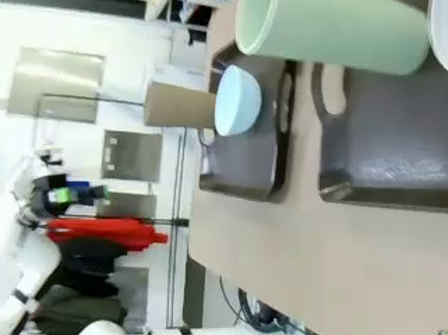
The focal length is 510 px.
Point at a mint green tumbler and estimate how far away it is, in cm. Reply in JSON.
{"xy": [300, 13], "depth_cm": 36.9}
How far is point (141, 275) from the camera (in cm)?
465.2
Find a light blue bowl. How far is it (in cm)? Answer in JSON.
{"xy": [237, 99], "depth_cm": 74.7}
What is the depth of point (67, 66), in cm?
409.8
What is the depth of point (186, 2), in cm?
328.0
